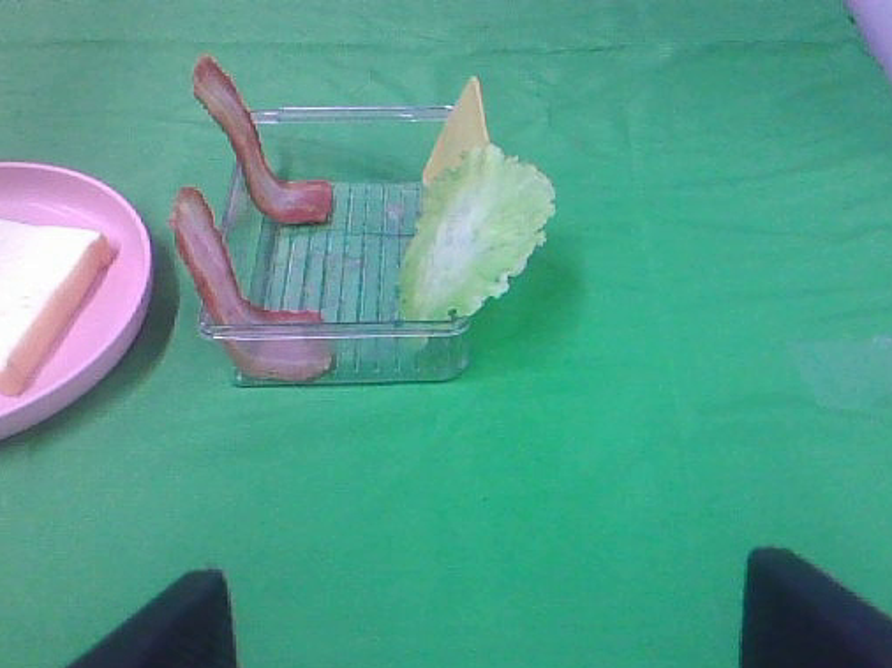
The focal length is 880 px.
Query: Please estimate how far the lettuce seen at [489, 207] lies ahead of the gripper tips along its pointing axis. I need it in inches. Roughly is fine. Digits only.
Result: 14
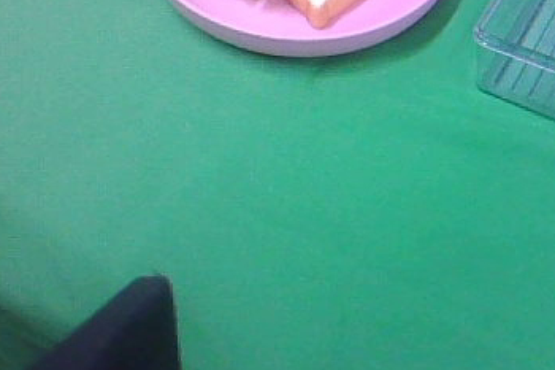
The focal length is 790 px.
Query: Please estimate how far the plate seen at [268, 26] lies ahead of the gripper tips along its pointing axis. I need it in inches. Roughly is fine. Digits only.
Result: 15
